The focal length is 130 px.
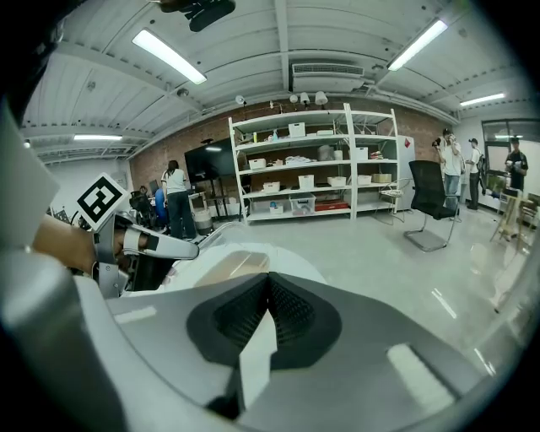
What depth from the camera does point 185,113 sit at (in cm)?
261.1

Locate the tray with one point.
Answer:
[229, 265]

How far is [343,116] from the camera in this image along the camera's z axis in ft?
6.27

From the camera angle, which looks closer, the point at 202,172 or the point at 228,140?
the point at 228,140

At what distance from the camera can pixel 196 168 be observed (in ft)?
8.46

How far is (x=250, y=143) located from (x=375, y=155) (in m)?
2.46

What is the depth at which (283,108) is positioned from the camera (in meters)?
2.46

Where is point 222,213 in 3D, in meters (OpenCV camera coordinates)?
(-1.206, 0.113, 3.195)

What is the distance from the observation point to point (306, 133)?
250.4 centimetres

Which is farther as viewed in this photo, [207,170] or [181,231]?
[207,170]

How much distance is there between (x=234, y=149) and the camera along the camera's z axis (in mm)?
2185

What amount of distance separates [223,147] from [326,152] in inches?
79.88

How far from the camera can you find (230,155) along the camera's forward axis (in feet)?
7.93

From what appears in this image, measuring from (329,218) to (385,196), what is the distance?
155.4 cm

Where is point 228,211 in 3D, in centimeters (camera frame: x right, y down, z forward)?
(-106.4, 4.7, 325.4)

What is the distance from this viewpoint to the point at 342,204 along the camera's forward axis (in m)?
2.29

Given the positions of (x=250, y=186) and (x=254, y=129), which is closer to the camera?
(x=254, y=129)

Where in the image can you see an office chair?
[429, 202]

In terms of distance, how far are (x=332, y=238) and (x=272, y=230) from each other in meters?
1.03
